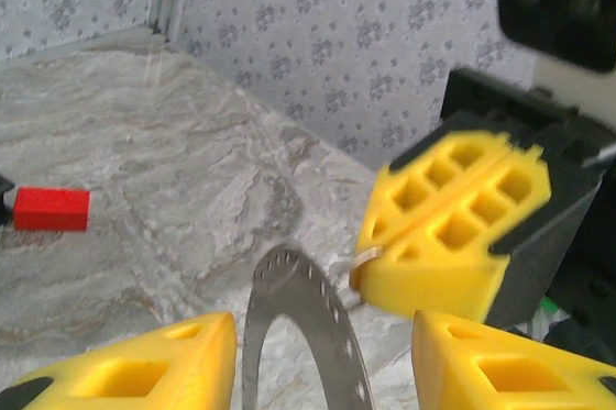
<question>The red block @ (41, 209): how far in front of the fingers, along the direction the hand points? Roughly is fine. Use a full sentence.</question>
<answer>Moving straight along its axis, the tool tip reaches the level of the red block @ (41, 209) after 11 inches.</answer>
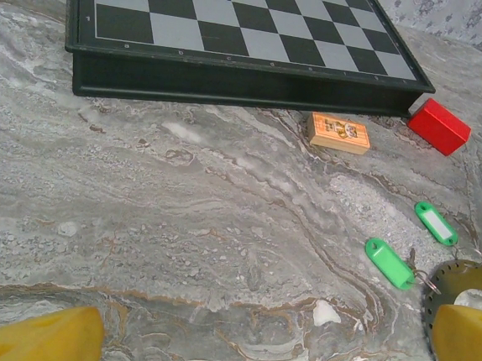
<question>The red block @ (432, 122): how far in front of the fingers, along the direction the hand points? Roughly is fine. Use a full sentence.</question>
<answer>Moving straight along its axis, the tool tip reaches the level of the red block @ (432, 122) after 12 inches.</answer>
